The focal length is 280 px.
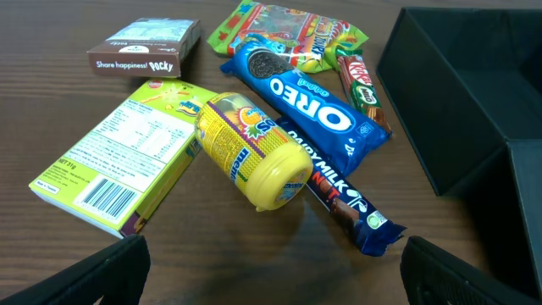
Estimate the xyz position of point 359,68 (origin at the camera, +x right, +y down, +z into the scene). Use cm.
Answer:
(9.7, -9.5, 30.8)

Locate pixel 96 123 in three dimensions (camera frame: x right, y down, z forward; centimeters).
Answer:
(-17.2, -2.9, 26.5)

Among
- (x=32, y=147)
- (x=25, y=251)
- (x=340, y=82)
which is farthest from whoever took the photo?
(x=340, y=82)

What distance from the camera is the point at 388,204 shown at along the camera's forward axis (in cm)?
23.2

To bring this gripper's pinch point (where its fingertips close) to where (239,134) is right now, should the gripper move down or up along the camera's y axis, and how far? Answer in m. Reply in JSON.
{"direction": "up", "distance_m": 0.047}

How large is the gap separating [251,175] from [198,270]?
3.03 inches

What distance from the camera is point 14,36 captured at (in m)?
0.342

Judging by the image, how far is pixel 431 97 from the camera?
24.5 centimetres

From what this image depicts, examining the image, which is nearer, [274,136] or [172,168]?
[274,136]

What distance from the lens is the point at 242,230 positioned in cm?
21.1

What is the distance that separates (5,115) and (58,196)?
0.152 meters

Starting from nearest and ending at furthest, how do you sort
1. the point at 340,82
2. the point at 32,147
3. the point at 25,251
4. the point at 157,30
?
the point at 25,251 < the point at 32,147 < the point at 157,30 < the point at 340,82

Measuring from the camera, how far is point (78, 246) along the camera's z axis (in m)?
0.196

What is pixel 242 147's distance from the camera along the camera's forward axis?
7.56 inches

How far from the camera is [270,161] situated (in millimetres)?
184

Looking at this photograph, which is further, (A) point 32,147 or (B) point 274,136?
(A) point 32,147

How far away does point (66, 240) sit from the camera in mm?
198

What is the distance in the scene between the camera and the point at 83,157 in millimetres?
209

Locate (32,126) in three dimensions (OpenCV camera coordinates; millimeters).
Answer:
(-228, -25, 258)

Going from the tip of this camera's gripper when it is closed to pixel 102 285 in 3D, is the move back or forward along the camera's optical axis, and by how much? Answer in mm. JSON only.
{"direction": "back", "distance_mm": 24}

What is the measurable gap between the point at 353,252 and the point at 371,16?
37.6cm

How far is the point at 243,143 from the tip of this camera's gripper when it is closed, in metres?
0.107

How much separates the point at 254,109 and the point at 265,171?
56 millimetres

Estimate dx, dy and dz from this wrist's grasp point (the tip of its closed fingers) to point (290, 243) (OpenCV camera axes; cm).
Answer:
(1.4, 3.5, 11.2)

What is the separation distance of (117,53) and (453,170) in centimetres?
30.4

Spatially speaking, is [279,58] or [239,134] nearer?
[239,134]

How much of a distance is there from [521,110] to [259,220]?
0.327 metres
